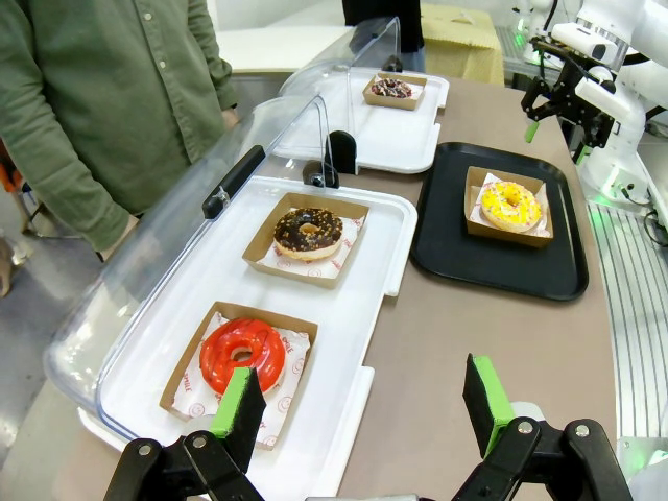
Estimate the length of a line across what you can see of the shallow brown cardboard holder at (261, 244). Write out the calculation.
Physical span: about 13.5 cm
Edges: (261, 226), (355, 249)
Span in the image = sqrt((355 - 261)^2 + (249 - 226)^2) = 97 px
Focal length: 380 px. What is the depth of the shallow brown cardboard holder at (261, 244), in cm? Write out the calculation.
Depth = focal length * physical span / span in the image = 380 * 13.5 / 97 = 52.9 cm
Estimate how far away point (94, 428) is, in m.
0.335
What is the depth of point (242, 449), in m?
0.107
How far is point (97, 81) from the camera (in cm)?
46.8
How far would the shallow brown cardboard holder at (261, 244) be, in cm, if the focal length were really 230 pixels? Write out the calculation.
Depth = focal length * physical span / span in the image = 230 * 13.5 / 97 = 32.0 cm
